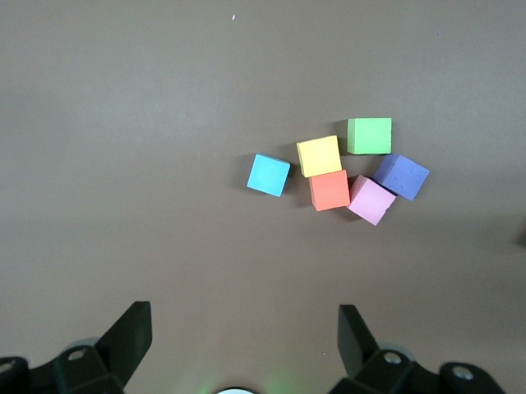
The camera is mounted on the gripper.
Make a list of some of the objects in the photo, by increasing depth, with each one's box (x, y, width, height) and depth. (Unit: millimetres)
green cube: [348, 118, 43, 36]; 532 mm
yellow cube: [297, 135, 45, 42]; 541 mm
light blue cube: [373, 154, 57, 47]; 543 mm
light blue cube: [247, 153, 44, 44]; 549 mm
orange cube: [309, 170, 41, 41]; 552 mm
pink cube: [348, 176, 47, 50]; 553 mm

